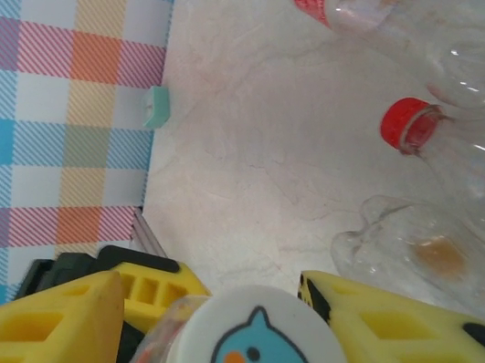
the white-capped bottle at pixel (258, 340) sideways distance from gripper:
right: 8 millimetres
